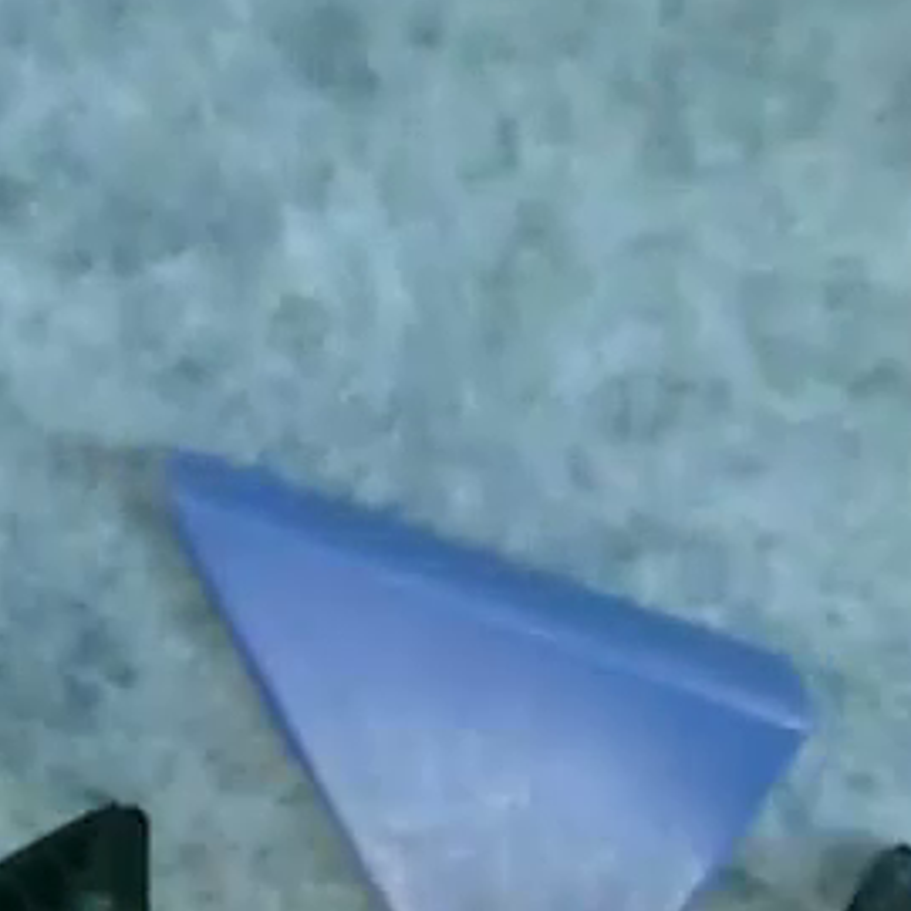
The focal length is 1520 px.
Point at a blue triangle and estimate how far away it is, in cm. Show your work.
Position in the image: (538, 754)
Endpoints: (335, 811), (686, 623)
Span in pixels = √((686 - 335)² + (811 - 623)²) = 398 px
True span ≈ 2.9 cm
Distance from the camera = focal length × true span / span in pixels = 1520 × 2.9 / 398 = 11.1 cm
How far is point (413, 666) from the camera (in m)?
0.108
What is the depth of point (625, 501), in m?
0.108
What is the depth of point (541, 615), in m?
0.107
